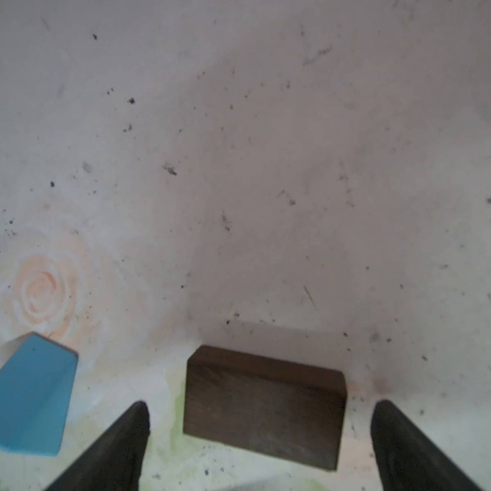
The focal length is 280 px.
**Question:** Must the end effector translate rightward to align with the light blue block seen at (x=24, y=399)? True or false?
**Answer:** false

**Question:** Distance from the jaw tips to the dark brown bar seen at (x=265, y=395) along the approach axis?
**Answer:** approx. 0.8 cm

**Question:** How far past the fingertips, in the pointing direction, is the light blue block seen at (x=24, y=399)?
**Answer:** approx. 2.0 cm

